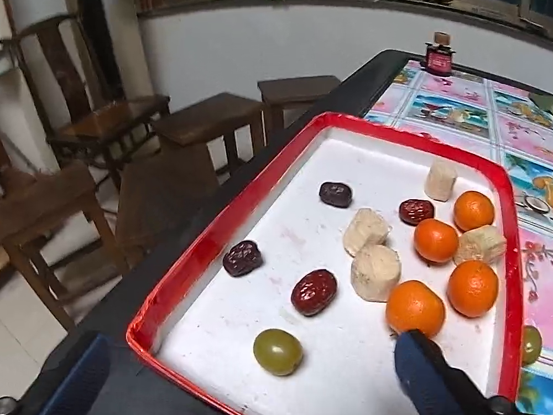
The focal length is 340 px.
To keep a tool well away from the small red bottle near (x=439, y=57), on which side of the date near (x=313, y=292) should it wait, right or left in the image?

left

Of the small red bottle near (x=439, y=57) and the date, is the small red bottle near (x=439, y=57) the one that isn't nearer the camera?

yes

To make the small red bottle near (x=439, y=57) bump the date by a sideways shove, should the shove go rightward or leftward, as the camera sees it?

leftward

